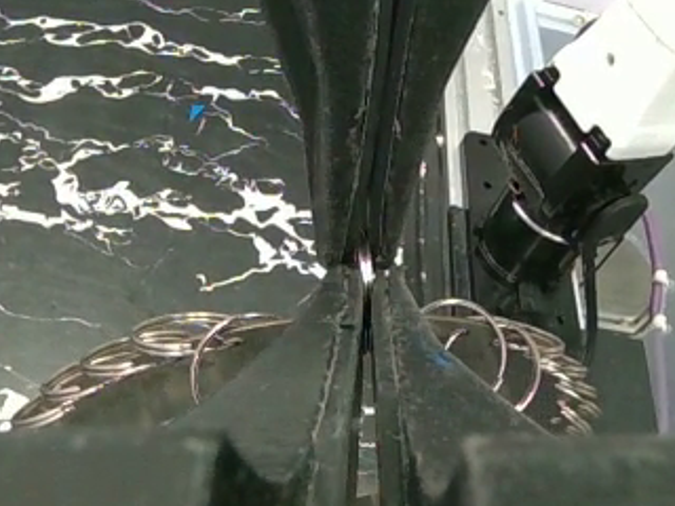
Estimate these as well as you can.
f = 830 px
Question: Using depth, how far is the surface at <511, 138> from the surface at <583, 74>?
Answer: approx 59 millimeters

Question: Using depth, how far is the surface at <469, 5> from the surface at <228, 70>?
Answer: approx 485 millimeters

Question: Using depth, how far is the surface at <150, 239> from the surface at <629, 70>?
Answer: approx 282 millimeters

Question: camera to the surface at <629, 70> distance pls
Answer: Maybe 386 millimeters.

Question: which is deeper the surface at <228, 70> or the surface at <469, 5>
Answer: The surface at <228, 70> is further away.

